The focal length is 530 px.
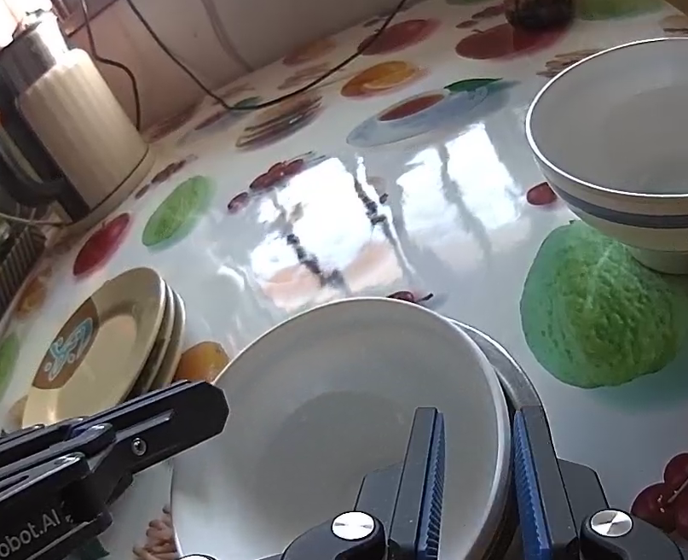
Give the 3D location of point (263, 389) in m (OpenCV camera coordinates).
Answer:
(-0.029, 0.037, 0.179)

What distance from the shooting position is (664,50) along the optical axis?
18.1 centimetres

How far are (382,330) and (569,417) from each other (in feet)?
0.26

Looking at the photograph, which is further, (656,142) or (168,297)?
(168,297)

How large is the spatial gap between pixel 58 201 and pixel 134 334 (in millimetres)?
340

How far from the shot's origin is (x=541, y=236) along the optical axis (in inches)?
9.40

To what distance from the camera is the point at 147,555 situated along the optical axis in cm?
22.6

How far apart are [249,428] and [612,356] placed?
13.7 cm

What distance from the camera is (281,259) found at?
329 millimetres

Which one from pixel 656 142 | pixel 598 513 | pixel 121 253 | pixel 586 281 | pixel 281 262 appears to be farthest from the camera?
pixel 121 253

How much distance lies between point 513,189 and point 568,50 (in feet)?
0.57

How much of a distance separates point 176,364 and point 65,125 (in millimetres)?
377

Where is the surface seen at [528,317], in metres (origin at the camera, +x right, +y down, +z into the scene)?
(0.077, 0.016, 0.212)

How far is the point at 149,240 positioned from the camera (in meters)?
0.45

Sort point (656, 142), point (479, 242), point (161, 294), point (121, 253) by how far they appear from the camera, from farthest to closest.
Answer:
point (121, 253), point (161, 294), point (479, 242), point (656, 142)

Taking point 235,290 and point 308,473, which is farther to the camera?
point 235,290

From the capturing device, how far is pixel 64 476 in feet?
0.32

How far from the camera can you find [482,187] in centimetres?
28.4

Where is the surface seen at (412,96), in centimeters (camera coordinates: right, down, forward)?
(5.0, -14.8, 40.4)

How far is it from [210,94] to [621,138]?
0.61m

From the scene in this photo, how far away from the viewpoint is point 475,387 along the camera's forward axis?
132mm

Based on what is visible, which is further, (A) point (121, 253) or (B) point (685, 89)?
(A) point (121, 253)

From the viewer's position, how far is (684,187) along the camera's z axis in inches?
7.15
